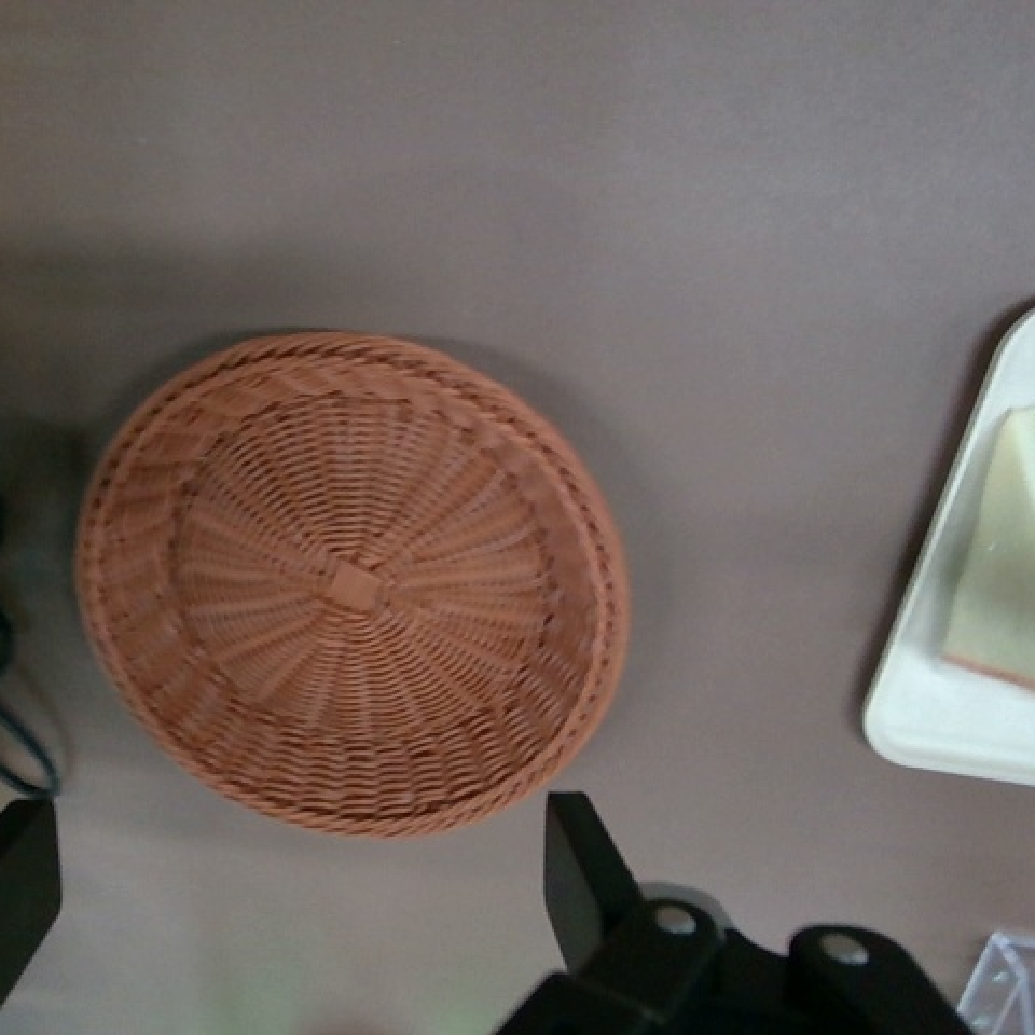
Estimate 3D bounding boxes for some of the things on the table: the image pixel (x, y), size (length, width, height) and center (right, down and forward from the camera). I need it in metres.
brown wicker basket: [346, 583], [0.282, 0.279, 0.059], [-0.089, 0.040, 0.452] m

